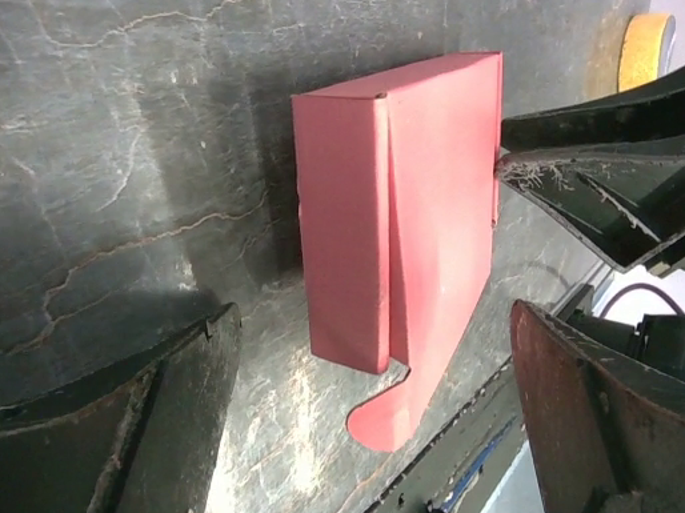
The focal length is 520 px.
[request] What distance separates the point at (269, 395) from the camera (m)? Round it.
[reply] I'd estimate 0.18 meters.
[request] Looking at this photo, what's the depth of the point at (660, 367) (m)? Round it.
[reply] It's about 0.44 meters away.
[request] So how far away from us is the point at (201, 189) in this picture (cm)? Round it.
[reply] It's 14 centimeters away.
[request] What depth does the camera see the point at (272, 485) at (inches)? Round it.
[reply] The depth is 8 inches.
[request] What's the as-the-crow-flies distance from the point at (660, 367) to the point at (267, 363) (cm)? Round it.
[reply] 41 centimeters or so.
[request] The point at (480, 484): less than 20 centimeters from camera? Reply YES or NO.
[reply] NO
